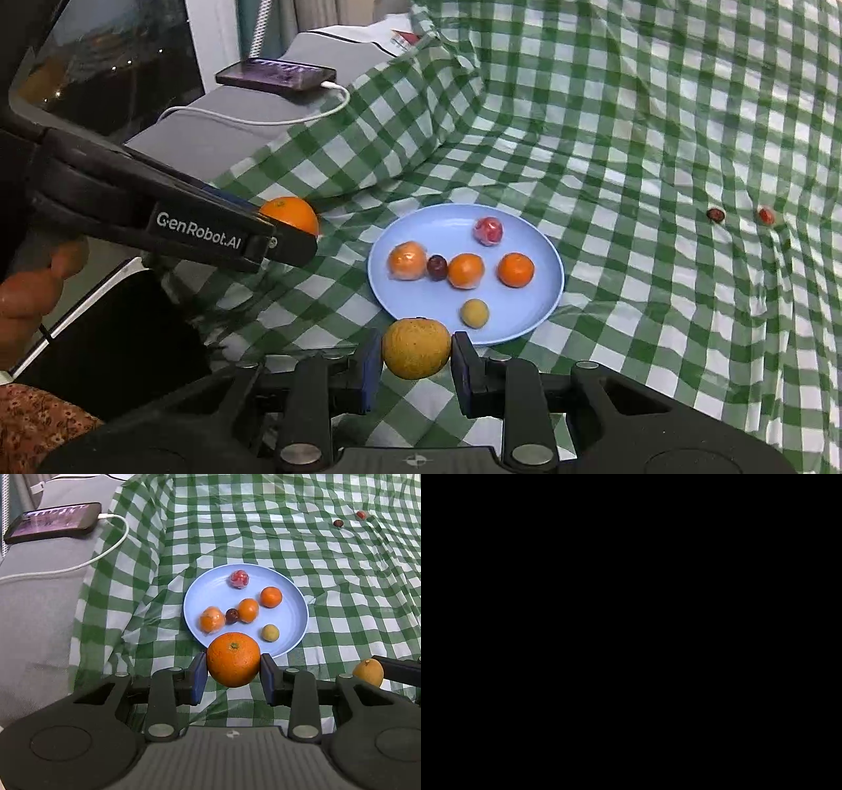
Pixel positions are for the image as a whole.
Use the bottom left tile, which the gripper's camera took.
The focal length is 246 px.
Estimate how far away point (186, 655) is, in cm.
34.6
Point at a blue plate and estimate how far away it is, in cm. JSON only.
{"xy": [209, 587], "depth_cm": 43.0}
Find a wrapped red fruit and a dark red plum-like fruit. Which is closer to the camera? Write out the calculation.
Wrapped red fruit: pixel (239, 579), depth ≈ 42.6 cm
Dark red plum-like fruit: pixel (231, 615), depth ≈ 37.6 cm
Comparison: 37.6 < 42.6
Closer: dark red plum-like fruit
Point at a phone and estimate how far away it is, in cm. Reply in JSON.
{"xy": [54, 522], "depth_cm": 27.3}
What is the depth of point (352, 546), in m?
0.56
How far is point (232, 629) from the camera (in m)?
0.38
